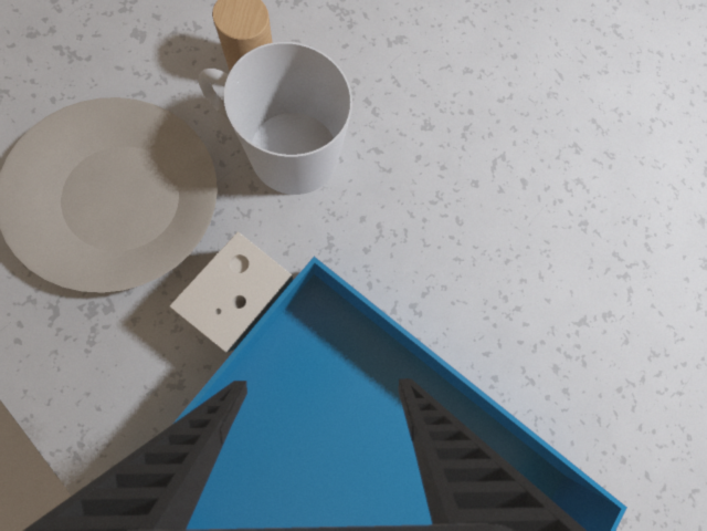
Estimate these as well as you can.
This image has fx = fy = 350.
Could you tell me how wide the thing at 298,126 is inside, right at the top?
9.1 cm.
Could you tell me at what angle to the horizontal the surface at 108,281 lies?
26 deg.
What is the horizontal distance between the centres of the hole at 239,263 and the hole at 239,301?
2.8 cm.
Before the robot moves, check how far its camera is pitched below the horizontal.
78 deg.
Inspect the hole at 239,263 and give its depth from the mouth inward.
0.7 cm.
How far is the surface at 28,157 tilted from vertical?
63 deg.
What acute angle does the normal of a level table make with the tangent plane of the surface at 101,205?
90 deg.
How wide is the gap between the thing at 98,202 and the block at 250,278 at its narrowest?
2.9 cm.
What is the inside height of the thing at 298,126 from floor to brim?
8.2 cm.
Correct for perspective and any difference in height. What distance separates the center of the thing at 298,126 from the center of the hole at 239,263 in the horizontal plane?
12.6 cm.
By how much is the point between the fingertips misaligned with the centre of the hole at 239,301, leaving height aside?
7.3 cm.
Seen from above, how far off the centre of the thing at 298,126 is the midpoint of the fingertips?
19.4 cm.
